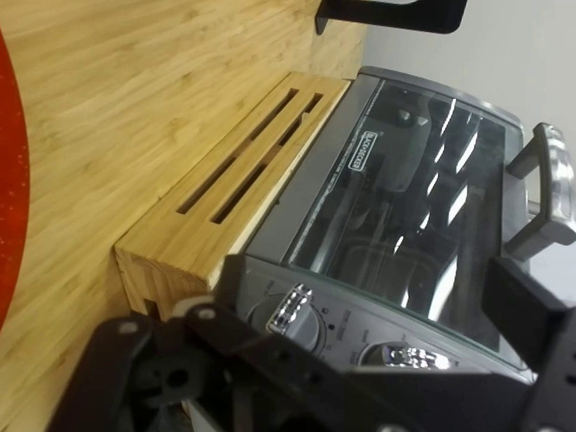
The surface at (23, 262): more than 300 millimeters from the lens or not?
No
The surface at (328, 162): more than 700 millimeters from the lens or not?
No
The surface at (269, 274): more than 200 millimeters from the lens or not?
Yes
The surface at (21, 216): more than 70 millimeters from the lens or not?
Yes
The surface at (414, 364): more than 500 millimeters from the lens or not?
No
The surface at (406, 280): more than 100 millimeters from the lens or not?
Yes
